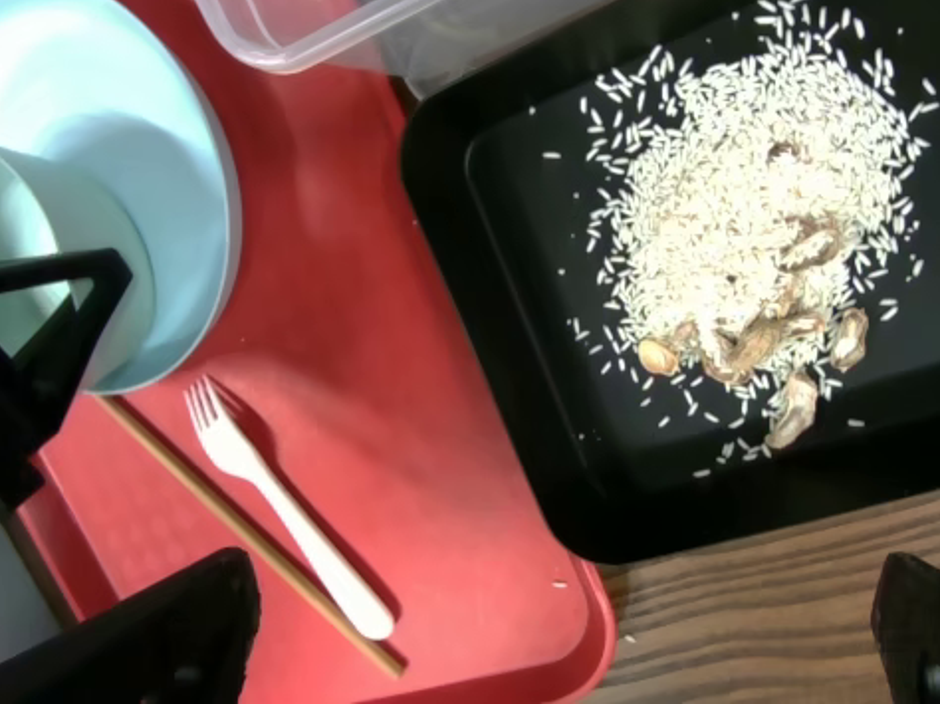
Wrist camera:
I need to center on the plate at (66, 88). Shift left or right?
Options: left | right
left
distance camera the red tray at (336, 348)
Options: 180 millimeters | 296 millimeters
296 millimeters
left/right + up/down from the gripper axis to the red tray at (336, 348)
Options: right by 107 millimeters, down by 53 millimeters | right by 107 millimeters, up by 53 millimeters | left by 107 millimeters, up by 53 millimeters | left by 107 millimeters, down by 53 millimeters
left by 107 millimeters, down by 53 millimeters
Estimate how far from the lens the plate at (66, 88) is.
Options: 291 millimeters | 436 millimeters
291 millimeters
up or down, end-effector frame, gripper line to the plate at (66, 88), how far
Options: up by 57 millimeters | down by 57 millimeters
up by 57 millimeters
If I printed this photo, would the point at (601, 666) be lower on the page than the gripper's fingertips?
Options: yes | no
yes
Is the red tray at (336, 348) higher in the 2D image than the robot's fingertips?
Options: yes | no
yes
